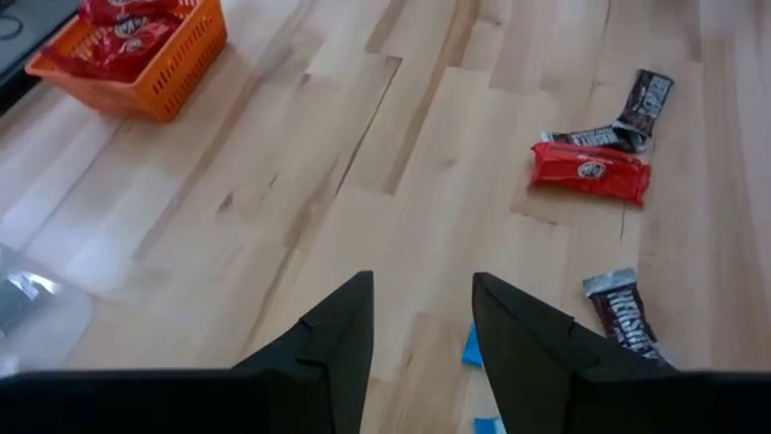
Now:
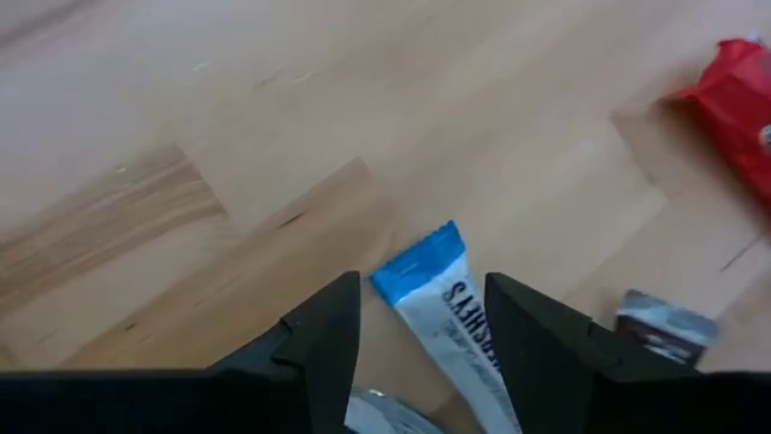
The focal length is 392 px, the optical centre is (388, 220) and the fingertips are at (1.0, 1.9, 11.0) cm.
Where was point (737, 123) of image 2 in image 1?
[567, 176]
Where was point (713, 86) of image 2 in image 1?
[542, 168]
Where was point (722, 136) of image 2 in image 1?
[566, 184]
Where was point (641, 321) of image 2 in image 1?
[600, 292]
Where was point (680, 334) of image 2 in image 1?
[621, 284]
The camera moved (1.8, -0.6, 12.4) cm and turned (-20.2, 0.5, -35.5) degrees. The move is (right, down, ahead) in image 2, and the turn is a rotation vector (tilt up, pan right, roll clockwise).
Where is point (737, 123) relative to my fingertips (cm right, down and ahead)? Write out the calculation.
Same point in image 1: (567, 176)
Lens distortion: small
With the camera's turn undone = (567, 176) rotated by (20.2, -0.5, 35.5) degrees = (607, 158)
Shift in x = 607 - 737 = -130 px
Pixels from centre = 607 - 388 = 219 px
Depth = (focal length * move right - pixels from centre * move ahead) / shift = (392 * 1.8 - 219 * 12.4) / (-130) = (705.6 - 2715.6) / (-130) = -2010 / (-130) = 15.5 cm
Right of the camera: about 14.0 cm
Down from the camera: about -3.9 cm
From the fingertips = (right, down, depth) - fingertips = (14.0, -3.9, 15.5) - (1.0, 1.9, 11.0) = (13.0, -5.8, 4.5) cm
Would closing now pinch that exact spot? no
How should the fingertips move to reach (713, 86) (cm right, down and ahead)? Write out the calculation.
Same point in image 1: (542, 168)
Lens distortion: small
With the camera's turn undone = (542, 168) rotated by (20.2, -0.5, 35.5) degrees = (593, 135)
Shift in x = 593 - 713 = -120 px
Pixels from centre = 593 - 388 = 205 px
Depth = (focal length * move right - pixels from centre * move ahead) / shift = (392 * 1.8 - 205 * 12.4) / (-120) = (705.6 - 2542) / (-120) = -1836.4 / (-120) = 15.3 cm
Right of the camera: about 12.9 cm
Down from the camera: about -5.3 cm
From the fingertips = (right, down, depth) - fingertips = (12.9, -5.3, 15.3) - (1.0, 1.9, 11.0) = (11.9, -7.2, 4.3) cm
Would closing now pinch that exact spot? no
